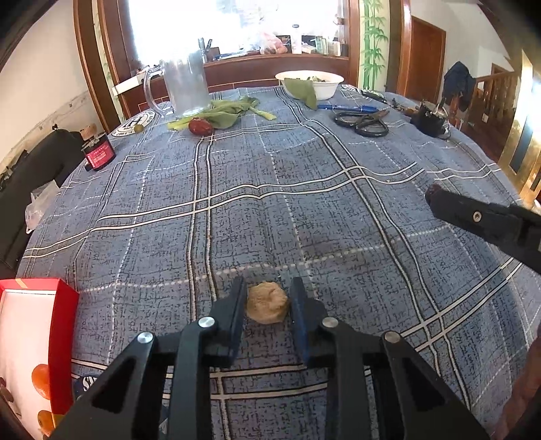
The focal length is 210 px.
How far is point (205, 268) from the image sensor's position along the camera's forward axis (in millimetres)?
145

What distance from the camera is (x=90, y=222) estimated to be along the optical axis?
190mm

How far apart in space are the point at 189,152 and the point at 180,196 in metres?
0.09

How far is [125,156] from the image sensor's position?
29.0 cm

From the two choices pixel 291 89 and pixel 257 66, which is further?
pixel 257 66

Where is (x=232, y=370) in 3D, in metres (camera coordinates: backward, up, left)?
(-0.099, -0.081, 0.021)

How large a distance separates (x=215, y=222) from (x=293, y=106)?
0.30 metres

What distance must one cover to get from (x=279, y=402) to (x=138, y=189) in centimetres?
25.4

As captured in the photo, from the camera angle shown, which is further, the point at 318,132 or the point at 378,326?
the point at 318,132

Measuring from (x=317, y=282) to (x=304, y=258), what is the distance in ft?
0.07

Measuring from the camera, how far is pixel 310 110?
0.33 meters

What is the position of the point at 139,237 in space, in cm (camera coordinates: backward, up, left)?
(-16.9, -0.8, 12.1)

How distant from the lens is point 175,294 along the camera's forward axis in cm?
13.2

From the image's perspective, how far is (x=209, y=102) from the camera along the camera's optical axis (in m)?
0.34

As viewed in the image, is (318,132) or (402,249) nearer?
(402,249)

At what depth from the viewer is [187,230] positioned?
0.557ft

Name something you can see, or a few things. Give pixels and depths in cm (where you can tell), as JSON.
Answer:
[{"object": "white bowl", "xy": [328, 90], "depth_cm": 35.0}, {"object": "small red-labelled bottle", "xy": [98, 152], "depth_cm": 26.7}, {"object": "blue plaid tablecloth", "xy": [271, 203], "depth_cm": 18.1}, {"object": "red box", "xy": [30, 352]}, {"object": "smooth red jujube", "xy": [200, 126], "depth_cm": 28.2}, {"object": "blue pen", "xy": [348, 107], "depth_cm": 33.1}]

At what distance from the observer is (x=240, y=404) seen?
85 mm
